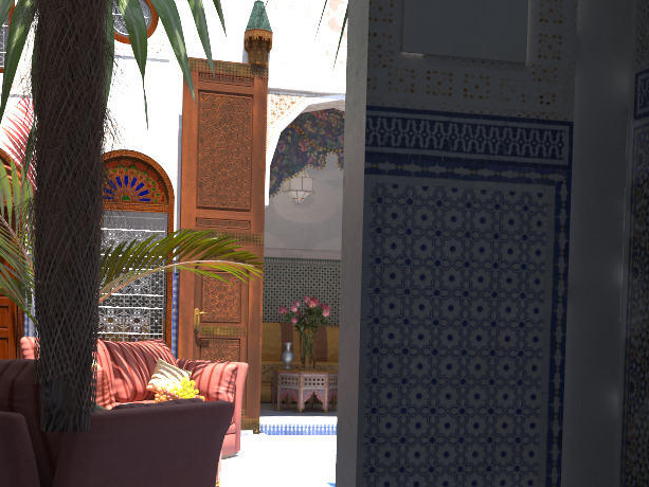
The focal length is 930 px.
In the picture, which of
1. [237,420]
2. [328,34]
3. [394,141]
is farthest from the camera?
[328,34]

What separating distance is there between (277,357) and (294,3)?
324 cm

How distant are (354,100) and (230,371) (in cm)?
373

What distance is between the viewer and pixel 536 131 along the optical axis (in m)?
1.89

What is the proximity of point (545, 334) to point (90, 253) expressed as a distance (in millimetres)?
988

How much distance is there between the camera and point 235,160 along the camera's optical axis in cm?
636

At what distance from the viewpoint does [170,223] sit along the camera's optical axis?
6.31 m

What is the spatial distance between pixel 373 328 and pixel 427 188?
29 centimetres

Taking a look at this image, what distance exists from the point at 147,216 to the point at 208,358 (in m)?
2.69

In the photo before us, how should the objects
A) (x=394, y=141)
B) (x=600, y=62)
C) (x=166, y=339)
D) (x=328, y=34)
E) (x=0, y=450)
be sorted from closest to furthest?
(x=394, y=141)
(x=600, y=62)
(x=0, y=450)
(x=166, y=339)
(x=328, y=34)

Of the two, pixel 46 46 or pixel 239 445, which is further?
pixel 239 445

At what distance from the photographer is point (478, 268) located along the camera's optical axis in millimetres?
1841

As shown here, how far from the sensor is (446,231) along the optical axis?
1833mm

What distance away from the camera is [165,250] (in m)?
5.48

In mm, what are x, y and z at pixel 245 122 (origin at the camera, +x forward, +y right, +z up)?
(6404, -537, 807)

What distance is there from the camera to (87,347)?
203cm

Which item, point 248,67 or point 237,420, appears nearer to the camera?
point 237,420

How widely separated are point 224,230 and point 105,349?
1499 millimetres

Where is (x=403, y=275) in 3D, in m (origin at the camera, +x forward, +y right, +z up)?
(1.80, 0.15, -0.06)

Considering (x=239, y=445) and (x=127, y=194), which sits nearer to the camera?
(x=239, y=445)

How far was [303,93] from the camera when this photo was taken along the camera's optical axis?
21.6ft

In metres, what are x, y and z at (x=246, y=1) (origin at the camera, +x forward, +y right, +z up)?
(6.55, -0.53, 1.63)

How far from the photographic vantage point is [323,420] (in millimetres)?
6535
